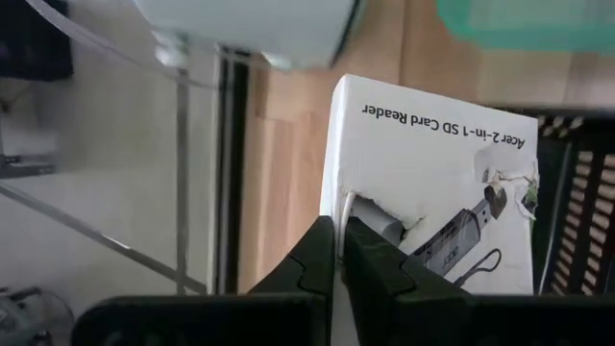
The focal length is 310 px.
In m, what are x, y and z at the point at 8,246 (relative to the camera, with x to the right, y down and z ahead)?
(-2.834, 0.663, 2.892)

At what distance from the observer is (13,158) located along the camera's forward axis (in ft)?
8.350

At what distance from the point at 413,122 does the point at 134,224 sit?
2.113m

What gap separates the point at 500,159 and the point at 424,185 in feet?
0.119

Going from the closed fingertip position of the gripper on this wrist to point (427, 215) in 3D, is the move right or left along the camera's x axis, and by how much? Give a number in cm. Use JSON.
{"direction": "right", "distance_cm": 3.3}

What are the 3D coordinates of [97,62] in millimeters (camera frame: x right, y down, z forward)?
(-1282, -681, 1855)

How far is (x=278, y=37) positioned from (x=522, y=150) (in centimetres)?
11.6

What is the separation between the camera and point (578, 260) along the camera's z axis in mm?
152

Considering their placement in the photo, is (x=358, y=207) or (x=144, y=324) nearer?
(x=144, y=324)

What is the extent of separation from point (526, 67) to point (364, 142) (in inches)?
5.38

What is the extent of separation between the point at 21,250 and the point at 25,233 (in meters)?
0.238

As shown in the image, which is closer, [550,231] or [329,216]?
[329,216]

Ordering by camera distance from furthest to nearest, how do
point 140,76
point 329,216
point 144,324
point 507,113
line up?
point 140,76 > point 507,113 > point 329,216 > point 144,324

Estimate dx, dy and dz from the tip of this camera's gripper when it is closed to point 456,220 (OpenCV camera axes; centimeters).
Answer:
(4.5, -0.2, 0.7)

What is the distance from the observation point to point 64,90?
6.817 ft

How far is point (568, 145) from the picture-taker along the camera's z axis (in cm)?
15.6

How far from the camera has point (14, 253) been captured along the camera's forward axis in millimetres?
2869

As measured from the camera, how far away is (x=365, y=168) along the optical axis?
0.112 m

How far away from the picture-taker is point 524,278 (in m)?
0.121

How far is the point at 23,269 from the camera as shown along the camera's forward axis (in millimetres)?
2834

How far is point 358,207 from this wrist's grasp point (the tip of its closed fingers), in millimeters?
11

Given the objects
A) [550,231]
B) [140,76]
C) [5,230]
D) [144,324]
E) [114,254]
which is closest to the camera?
[144,324]

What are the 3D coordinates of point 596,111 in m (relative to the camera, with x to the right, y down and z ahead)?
(0.124, -0.028, 0.133)

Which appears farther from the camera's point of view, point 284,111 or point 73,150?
point 73,150

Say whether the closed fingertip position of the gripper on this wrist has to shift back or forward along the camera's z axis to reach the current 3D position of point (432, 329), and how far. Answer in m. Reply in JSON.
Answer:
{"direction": "back", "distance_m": 0.066}

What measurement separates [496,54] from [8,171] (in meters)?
3.526

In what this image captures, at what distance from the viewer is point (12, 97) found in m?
2.427
